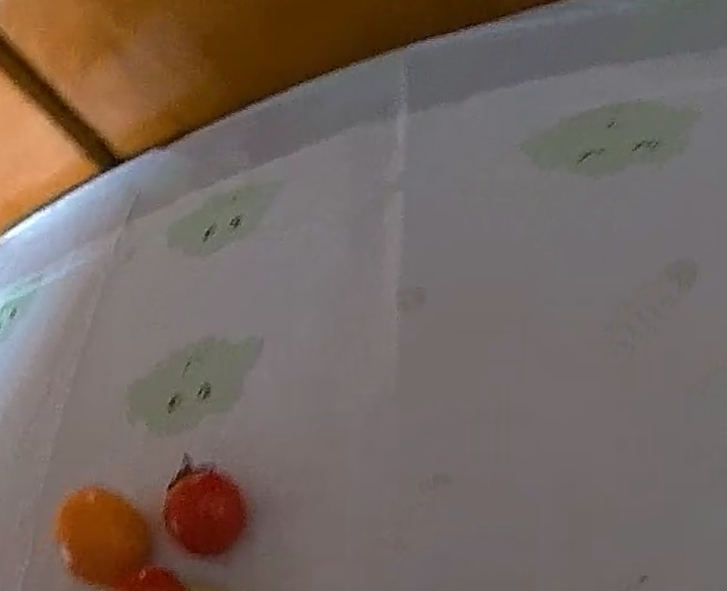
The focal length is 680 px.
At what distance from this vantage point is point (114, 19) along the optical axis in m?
0.372

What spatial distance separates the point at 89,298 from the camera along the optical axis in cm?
34.9

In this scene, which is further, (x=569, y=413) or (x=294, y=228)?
(x=294, y=228)

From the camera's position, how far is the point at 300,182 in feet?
1.055

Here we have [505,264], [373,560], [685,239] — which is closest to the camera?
[373,560]

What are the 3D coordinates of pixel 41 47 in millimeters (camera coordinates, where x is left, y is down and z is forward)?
(201, -171, 383)

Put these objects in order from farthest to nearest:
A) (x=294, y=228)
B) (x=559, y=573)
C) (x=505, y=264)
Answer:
(x=294, y=228)
(x=505, y=264)
(x=559, y=573)

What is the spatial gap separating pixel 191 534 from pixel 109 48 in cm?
31.3

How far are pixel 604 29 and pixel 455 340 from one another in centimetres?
19.1

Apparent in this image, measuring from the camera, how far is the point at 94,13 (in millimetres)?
369

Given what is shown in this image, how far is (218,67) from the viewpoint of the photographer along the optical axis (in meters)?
0.401

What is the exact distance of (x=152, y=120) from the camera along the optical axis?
1.413 ft

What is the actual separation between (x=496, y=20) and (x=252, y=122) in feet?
0.472

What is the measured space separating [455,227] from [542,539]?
127mm

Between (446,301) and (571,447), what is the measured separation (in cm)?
7.3

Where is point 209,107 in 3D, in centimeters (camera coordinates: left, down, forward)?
(9.8, -12.5, 42.3)

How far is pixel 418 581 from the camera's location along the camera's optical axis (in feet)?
0.588

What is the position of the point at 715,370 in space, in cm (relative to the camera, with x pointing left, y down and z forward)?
(-10.2, 1.7, 18.1)

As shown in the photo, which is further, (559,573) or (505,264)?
(505,264)

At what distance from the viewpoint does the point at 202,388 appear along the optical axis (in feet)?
0.874

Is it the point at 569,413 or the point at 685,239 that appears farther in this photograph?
the point at 685,239

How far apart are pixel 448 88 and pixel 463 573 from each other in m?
0.230

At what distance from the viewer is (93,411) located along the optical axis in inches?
11.44
